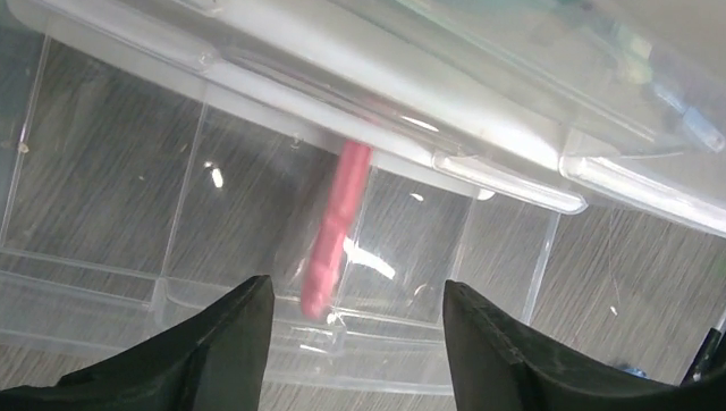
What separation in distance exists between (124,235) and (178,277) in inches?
1.15

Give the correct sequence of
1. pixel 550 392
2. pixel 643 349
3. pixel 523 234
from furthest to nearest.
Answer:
1. pixel 643 349
2. pixel 523 234
3. pixel 550 392

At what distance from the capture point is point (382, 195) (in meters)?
0.249

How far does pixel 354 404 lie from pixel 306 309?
63mm

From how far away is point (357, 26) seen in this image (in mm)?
112

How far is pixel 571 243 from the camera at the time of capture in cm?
29.9

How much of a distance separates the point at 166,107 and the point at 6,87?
2.24 inches

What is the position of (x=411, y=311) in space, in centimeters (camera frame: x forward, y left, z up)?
(26.3, -2.6, -5.8)

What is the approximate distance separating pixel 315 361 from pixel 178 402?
0.180 meters

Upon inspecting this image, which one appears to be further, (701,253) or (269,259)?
(701,253)

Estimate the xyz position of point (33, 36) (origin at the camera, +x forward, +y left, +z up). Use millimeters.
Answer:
(189, 126, 64)

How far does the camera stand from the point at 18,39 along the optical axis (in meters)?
0.187

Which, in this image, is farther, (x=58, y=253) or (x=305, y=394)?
(x=305, y=394)

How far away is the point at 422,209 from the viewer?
10.19 inches

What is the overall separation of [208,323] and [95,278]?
0.432 ft

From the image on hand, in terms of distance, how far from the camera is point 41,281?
19.8cm

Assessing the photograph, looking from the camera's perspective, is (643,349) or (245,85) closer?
(245,85)

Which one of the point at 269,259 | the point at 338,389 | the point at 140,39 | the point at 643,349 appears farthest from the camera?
the point at 643,349

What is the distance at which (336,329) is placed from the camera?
248 mm

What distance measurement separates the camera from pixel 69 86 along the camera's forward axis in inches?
7.66

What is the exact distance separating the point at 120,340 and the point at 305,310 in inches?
3.26

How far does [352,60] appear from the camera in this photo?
0.113 metres

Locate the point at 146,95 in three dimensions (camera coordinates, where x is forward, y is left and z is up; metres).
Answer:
(0.205, 0.090, 0.045)
